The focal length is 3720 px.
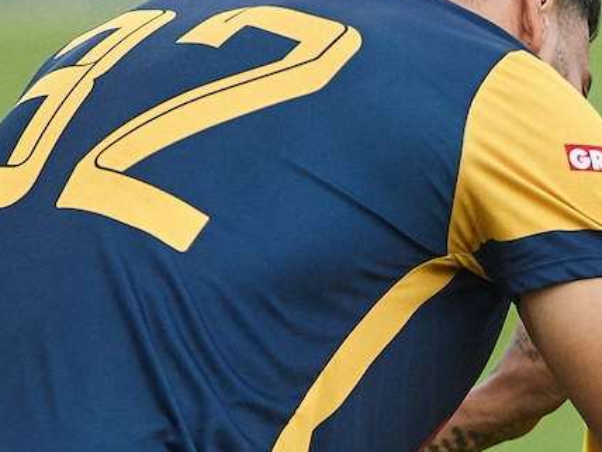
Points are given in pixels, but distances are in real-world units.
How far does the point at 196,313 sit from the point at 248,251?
102 mm

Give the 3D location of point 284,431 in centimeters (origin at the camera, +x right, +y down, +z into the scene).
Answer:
(-2, 22, 403)

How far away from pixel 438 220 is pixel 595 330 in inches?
8.7

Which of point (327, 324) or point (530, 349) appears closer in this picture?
point (327, 324)

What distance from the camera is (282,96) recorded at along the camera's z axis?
4.14 m

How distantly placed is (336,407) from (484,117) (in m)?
0.36

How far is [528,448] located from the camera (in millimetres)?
19291

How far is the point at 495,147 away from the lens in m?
4.13

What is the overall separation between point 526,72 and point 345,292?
0.36 meters

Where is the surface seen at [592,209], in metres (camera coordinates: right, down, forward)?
(0.33, -0.02, 4.15)

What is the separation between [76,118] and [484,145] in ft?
1.54

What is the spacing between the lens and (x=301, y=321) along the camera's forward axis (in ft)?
13.3

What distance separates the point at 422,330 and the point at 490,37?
36 centimetres

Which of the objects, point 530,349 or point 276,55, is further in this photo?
point 530,349

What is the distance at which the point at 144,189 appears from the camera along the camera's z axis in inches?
158

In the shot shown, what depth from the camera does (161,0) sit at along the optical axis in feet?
15.2

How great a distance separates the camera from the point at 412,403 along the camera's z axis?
14.2 ft

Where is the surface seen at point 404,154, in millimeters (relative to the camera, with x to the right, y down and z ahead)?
(114, -79, 4107)

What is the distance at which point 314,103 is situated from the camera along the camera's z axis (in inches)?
162

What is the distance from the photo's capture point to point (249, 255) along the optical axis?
398cm
